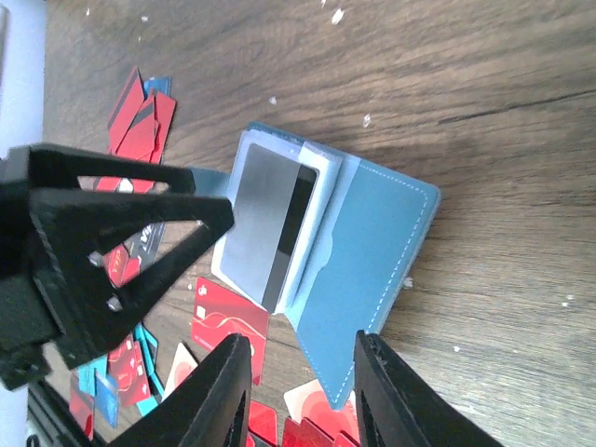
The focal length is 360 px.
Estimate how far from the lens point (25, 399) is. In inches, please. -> ~26.0 inches
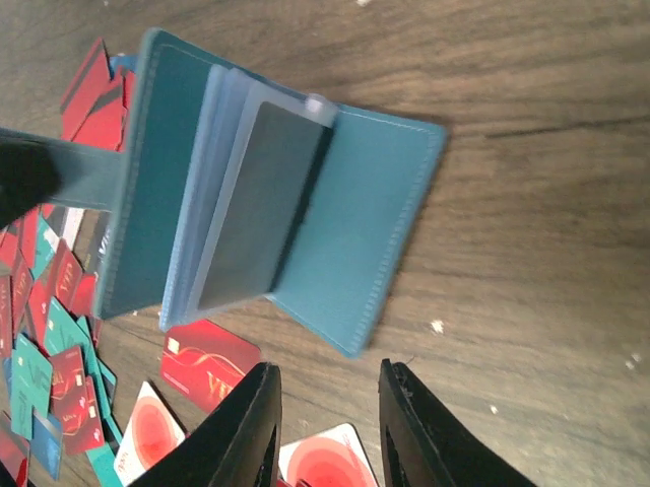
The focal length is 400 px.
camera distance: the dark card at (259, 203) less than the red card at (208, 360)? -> yes
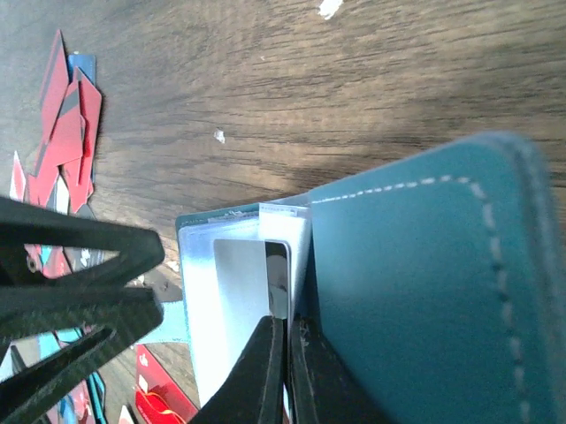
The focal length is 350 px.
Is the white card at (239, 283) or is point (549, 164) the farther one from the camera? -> the white card at (239, 283)
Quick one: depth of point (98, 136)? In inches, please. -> ~9.1 inches
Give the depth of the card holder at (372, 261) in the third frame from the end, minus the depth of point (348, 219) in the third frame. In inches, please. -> 3.1 inches
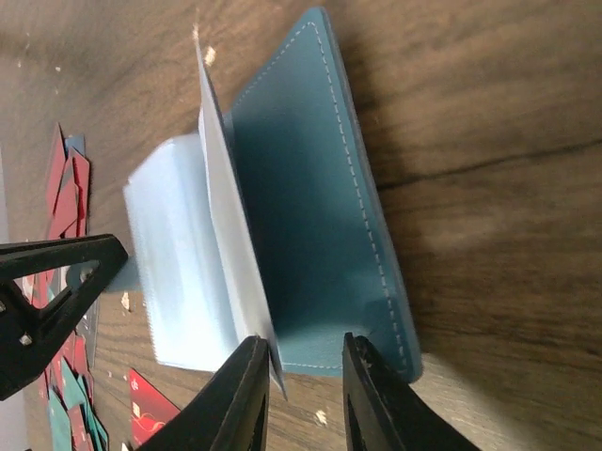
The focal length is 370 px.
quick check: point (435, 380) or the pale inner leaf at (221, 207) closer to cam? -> point (435, 380)
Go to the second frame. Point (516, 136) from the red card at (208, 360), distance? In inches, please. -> ~7.9 inches
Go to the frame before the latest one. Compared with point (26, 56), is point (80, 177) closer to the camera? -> yes
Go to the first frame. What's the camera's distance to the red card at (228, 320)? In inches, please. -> ~10.5 inches
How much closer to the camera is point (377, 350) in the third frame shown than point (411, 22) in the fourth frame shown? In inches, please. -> 0.9 inches
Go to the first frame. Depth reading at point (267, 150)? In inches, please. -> ~8.1 inches
